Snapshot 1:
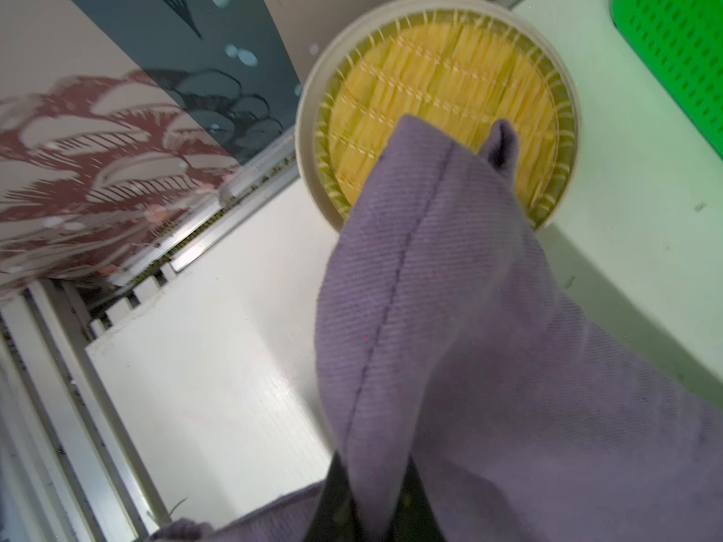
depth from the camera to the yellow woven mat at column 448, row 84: 0.227 m.
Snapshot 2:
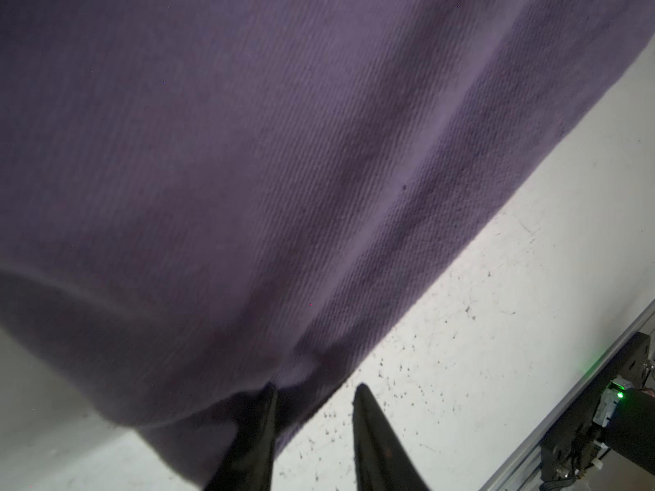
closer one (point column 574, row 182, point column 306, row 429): Point column 306, row 429.
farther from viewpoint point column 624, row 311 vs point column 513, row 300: Point column 624, row 311.
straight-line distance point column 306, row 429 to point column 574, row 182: 0.235 m.
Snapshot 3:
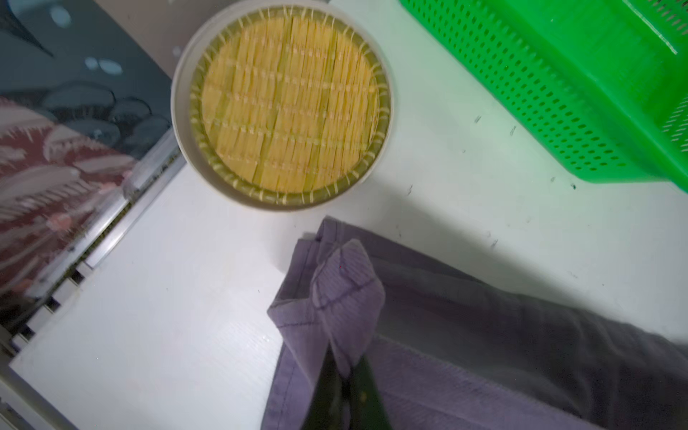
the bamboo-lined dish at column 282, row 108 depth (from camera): 0.233 m.
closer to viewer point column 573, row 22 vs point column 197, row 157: Point column 197, row 157.
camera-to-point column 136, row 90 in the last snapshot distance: 0.227 m.
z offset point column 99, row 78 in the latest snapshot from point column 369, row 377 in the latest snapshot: 0.125 m.
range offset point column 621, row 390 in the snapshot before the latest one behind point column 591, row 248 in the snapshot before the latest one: 0.056 m.
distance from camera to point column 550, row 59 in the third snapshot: 0.170 m.
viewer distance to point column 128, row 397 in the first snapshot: 0.245 m.
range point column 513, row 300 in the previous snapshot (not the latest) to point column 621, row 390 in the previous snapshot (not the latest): 0.221 m.
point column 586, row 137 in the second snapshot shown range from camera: 0.201 m.
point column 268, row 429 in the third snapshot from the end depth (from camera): 0.230 m.
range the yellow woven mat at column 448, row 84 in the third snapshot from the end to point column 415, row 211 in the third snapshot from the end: 0.197 m.
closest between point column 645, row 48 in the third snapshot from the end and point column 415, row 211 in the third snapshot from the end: Point column 415, row 211 in the third snapshot from the end.
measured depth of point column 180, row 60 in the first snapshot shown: 0.198 m.
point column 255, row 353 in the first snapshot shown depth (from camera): 0.237 m.
